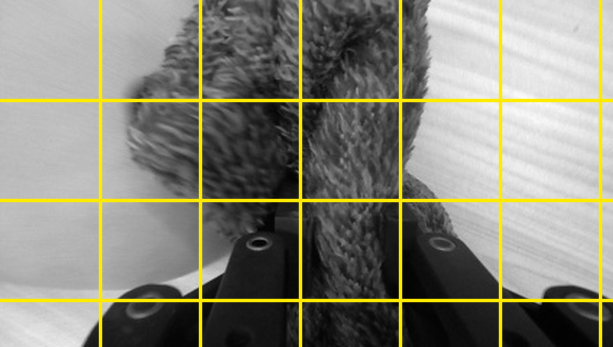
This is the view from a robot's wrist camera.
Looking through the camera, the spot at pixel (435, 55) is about 15.7 centimeters away.
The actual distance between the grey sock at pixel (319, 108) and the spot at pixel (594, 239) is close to 14.2 centimeters.
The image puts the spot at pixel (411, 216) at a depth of 7.5 centimeters.
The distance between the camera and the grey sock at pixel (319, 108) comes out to 8.0 centimeters.
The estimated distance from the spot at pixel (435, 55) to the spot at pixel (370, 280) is 12.9 centimeters.
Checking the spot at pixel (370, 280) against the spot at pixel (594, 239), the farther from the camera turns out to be the spot at pixel (594, 239).
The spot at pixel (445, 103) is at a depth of 15.2 centimeters.
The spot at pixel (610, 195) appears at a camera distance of 13.9 centimeters.
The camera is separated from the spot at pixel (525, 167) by 14.4 centimeters.
